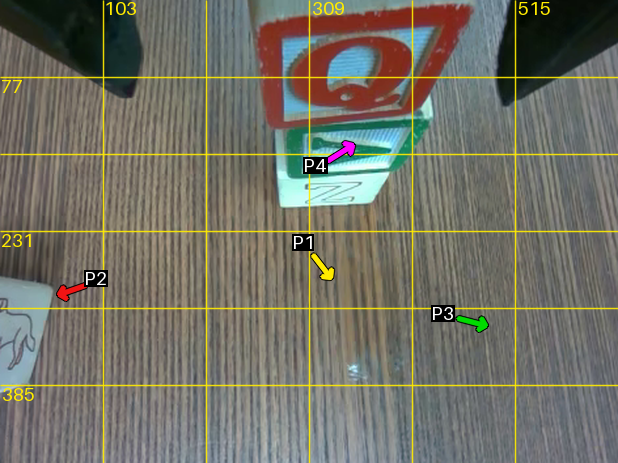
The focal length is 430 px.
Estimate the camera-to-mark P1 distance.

Seen from the camera, mark P1 lies at a depth of 5 in.

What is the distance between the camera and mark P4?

Mark P4 sits 4 in from the camera.

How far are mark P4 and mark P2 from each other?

The actual distance between mark P4 and mark P2 is close to 4 in.

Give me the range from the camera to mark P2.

Along the camera's viewing axis, mark P2 is 5 in out.

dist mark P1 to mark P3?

The Euclidean distance from mark P1 to mark P3 measures 2 in.

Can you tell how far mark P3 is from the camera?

Mark P3 has a depth from the camera of 5 in.

